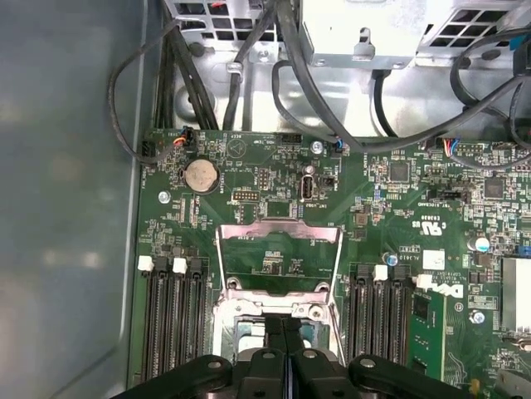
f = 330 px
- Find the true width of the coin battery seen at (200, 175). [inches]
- 0.8 in
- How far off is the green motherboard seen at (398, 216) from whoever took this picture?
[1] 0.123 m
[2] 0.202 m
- [2]
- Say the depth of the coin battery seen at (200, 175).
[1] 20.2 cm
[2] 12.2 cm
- [1]
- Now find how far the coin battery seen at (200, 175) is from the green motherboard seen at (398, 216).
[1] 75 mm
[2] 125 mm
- [2]
